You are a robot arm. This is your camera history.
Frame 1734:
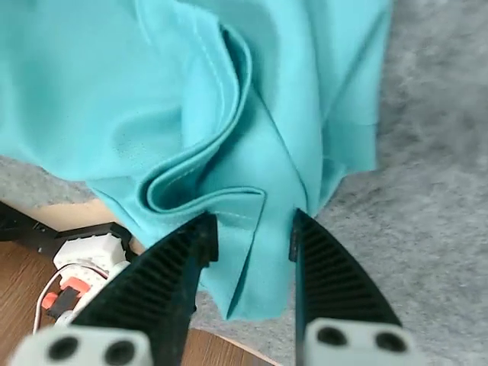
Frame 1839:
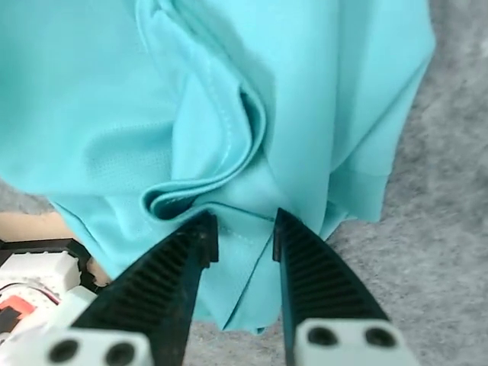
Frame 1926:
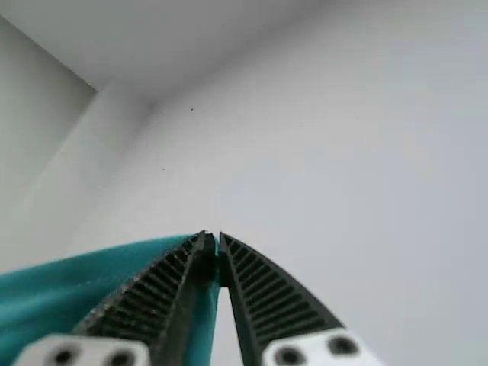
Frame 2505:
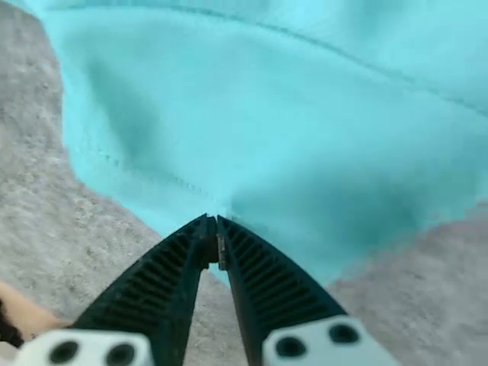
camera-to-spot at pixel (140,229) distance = 145 mm
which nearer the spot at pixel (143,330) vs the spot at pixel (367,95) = the spot at pixel (143,330)
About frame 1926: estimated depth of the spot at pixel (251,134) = 645 mm
